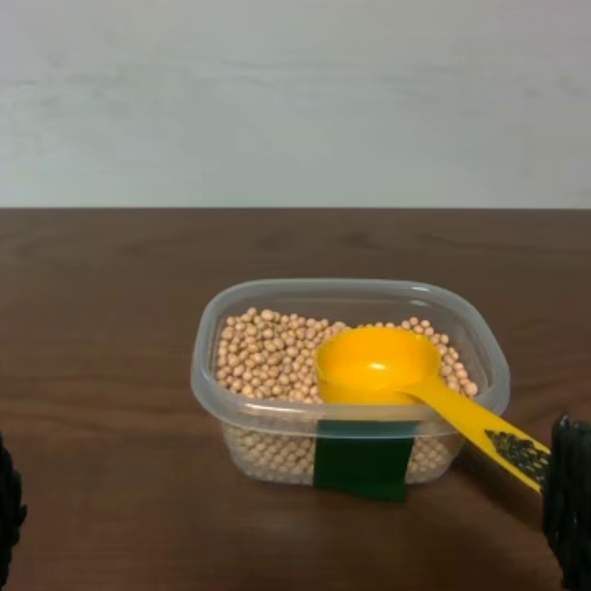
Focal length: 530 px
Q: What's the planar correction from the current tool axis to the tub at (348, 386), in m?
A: right 0.038 m and down 0.080 m
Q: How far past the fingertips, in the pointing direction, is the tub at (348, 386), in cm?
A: 14.8 cm
